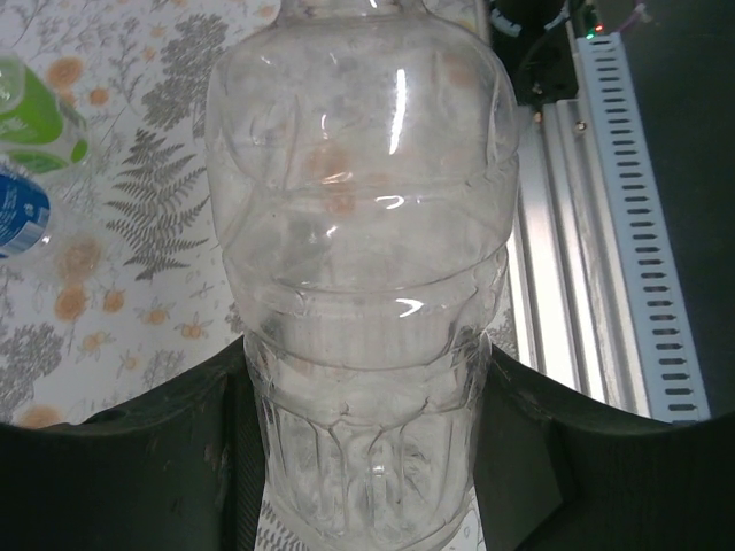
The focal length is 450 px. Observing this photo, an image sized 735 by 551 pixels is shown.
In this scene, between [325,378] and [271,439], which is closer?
[325,378]

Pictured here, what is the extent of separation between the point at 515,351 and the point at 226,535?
0.932ft

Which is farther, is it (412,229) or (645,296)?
(645,296)

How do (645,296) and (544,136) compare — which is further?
(544,136)

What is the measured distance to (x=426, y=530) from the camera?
11.0 centimetres

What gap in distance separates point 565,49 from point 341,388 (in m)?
0.439

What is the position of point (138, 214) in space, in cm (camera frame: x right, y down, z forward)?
(-20.4, -5.7, 40.7)

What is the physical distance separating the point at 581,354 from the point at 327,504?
0.292m

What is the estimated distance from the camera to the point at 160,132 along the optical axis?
43.2cm

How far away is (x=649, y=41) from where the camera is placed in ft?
1.362

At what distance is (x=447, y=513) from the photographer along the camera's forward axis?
0.112 meters

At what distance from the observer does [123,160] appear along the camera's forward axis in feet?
1.399

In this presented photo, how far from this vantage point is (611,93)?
40.2 cm

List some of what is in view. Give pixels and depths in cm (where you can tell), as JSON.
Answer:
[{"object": "green-tinted plastic bottle", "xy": [35, 121], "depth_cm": 35.0}, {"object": "blue-labelled clear bottle", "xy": [16, 212]}]

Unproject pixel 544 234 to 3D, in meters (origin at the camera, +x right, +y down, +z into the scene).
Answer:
(0.149, -0.034, 0.368)

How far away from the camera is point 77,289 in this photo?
388 mm

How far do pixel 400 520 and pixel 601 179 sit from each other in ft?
1.189

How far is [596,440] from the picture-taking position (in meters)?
0.055
